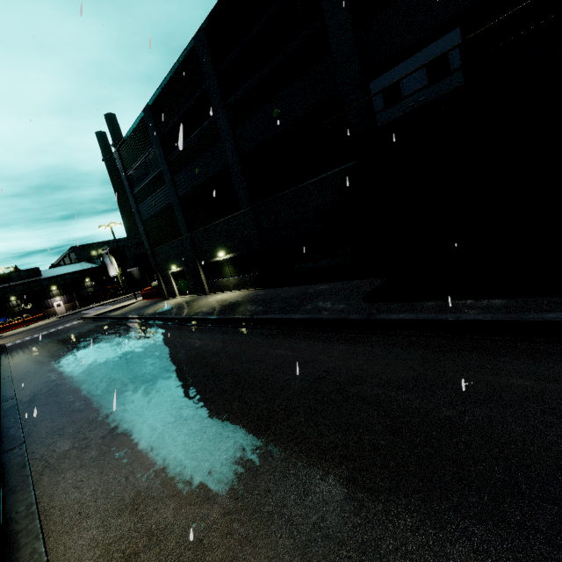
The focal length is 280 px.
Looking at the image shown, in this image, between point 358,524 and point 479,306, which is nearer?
point 358,524

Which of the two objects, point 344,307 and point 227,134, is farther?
point 227,134

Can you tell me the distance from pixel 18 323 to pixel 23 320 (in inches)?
35.5

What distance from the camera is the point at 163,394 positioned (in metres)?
6.96

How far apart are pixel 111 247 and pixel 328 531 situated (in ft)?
208

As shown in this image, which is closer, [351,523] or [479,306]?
[351,523]

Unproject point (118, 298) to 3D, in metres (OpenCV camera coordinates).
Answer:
(-32.08, 3.37, 55.34)

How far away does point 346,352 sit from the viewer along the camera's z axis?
655cm

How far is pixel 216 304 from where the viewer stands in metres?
18.4

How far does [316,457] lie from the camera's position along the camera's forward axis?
3773mm

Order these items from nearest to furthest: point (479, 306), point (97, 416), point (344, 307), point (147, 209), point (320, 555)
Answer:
point (320, 555)
point (97, 416)
point (479, 306)
point (344, 307)
point (147, 209)

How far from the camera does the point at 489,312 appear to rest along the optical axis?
704 centimetres

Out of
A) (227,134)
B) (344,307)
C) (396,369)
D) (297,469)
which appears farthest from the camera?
(227,134)

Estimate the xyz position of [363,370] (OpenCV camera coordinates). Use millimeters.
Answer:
(1637, 1777, 5602)

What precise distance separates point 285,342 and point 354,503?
17.2ft

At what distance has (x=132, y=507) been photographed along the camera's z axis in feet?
12.4

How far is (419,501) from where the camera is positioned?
286cm

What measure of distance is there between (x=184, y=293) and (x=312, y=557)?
25.9 meters

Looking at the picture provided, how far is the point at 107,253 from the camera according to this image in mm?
59281

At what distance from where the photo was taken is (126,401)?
23.5ft

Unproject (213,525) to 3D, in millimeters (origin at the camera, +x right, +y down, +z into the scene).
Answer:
(-766, 2788, 3203)

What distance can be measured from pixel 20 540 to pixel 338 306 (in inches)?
363

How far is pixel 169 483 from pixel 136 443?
64.2 inches
